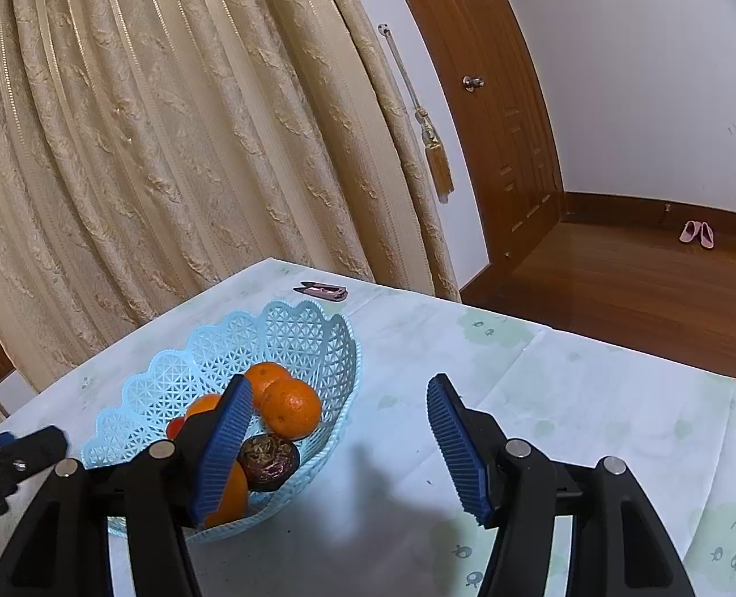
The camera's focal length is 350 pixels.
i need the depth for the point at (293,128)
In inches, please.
29.8 in
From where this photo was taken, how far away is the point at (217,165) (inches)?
28.9 in
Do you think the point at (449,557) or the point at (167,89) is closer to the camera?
the point at (449,557)
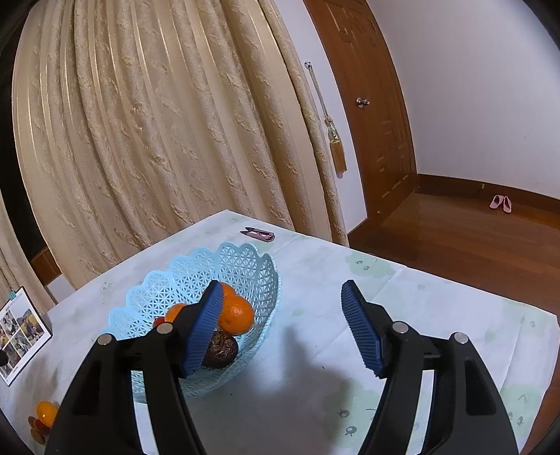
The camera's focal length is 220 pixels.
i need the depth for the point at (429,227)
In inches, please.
57.3 in
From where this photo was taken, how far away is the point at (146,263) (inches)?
17.1 in
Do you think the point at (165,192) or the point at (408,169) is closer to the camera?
the point at (165,192)
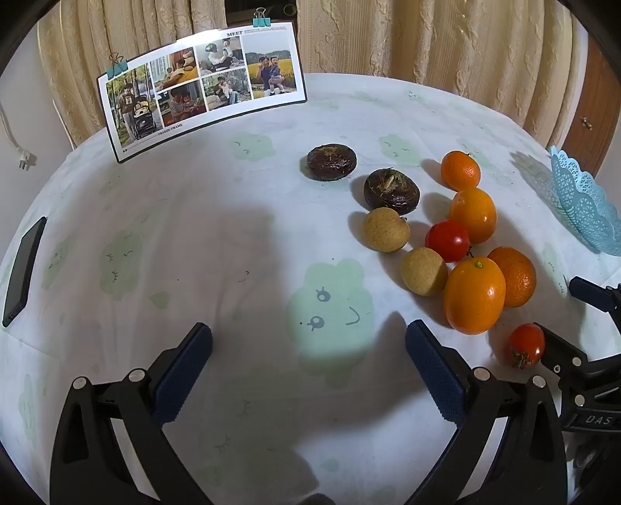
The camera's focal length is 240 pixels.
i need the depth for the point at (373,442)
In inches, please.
3.2 in
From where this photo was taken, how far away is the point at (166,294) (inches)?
5.0 in
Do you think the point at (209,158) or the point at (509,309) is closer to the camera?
the point at (509,309)
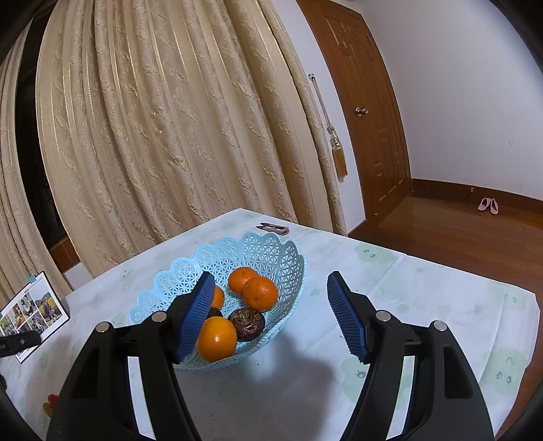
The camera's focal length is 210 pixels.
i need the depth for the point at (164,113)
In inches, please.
22.6 in
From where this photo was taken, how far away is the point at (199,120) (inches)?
29.2 in
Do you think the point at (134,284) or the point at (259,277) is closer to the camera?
the point at (259,277)
